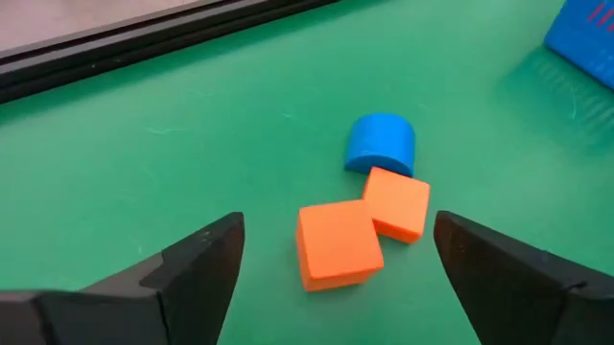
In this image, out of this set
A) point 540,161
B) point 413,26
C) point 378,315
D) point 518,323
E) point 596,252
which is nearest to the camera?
point 518,323

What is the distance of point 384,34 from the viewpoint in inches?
9.49

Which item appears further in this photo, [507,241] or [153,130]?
[153,130]

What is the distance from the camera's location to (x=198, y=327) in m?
0.074

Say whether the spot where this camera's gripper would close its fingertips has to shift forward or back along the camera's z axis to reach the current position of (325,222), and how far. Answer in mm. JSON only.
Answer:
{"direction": "forward", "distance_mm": 19}

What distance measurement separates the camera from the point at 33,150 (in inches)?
6.62

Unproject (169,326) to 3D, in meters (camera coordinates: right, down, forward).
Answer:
(-0.028, 0.030, 0.062)

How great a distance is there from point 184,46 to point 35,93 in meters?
0.094

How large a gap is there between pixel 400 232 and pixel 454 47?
17.0 centimetres

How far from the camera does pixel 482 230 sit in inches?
3.43

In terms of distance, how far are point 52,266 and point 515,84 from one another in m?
0.301

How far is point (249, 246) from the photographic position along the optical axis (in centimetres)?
15.2

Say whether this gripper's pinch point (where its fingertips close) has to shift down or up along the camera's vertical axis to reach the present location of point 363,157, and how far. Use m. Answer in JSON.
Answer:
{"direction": "up", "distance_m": 0.029}

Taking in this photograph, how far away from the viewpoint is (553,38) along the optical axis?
0.773 feet

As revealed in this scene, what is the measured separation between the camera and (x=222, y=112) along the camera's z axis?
7.54 inches

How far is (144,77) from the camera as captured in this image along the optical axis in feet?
0.657

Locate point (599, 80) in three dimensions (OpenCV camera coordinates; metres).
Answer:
(0.215, -0.070, 0.229)

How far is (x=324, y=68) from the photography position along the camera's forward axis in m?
0.218

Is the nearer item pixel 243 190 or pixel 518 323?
pixel 518 323

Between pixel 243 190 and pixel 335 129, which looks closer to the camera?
pixel 243 190

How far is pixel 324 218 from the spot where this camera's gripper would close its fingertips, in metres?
0.020

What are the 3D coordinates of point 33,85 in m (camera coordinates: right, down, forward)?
(-0.165, -0.053, 0.183)

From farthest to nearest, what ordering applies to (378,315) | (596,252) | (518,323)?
(596,252) > (378,315) > (518,323)

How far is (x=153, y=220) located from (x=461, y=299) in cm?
13.9

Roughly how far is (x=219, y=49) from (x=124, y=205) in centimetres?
12.5

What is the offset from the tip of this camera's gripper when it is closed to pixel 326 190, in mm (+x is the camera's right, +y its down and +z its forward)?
(-1, -11, 61)
